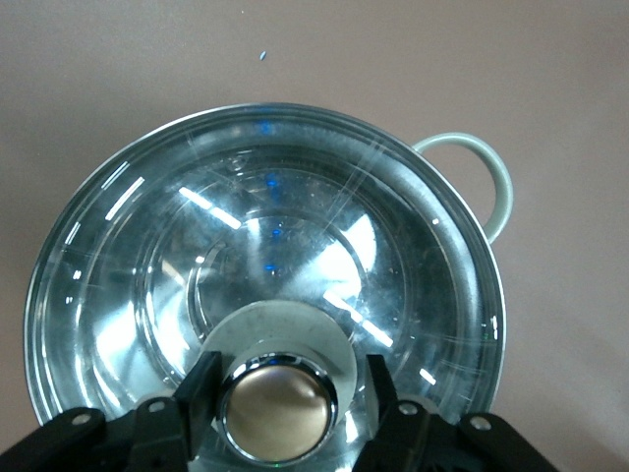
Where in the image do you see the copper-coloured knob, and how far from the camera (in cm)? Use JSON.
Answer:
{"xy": [277, 405], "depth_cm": 14.3}

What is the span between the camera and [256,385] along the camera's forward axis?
0.142m

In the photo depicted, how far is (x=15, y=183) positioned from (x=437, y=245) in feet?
1.045

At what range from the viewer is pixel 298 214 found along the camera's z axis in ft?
0.895

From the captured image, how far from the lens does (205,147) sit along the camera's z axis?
0.199 metres

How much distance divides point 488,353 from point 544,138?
21.8cm

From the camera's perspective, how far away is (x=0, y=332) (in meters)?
0.308

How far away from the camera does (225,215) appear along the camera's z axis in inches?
10.17

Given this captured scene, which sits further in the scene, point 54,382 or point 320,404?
point 54,382

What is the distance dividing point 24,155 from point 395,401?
32.9 centimetres

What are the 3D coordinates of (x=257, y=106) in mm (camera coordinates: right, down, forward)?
(-31, -68, 193)

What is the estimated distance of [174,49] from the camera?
0.965ft

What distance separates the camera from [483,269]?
0.208 metres

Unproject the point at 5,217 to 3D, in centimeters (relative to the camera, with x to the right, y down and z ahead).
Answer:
(-24.6, -1.8, 29.8)

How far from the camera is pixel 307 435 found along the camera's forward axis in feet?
0.472

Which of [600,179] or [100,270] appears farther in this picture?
[600,179]

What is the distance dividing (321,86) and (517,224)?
8.20 inches

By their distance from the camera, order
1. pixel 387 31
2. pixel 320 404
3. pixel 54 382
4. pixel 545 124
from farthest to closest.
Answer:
pixel 545 124 → pixel 387 31 → pixel 54 382 → pixel 320 404
